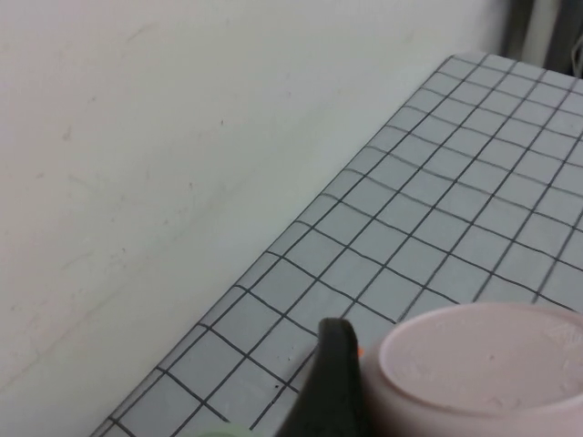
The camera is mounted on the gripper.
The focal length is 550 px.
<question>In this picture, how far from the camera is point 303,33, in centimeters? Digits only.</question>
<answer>48.3</answer>
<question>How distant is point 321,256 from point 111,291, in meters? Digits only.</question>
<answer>0.243</answer>
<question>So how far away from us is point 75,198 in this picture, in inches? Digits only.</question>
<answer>14.3</answer>
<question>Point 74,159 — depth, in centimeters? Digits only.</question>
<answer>34.9</answer>
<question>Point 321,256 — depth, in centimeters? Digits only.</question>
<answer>60.6</answer>
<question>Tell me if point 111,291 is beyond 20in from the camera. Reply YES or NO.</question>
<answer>NO</answer>
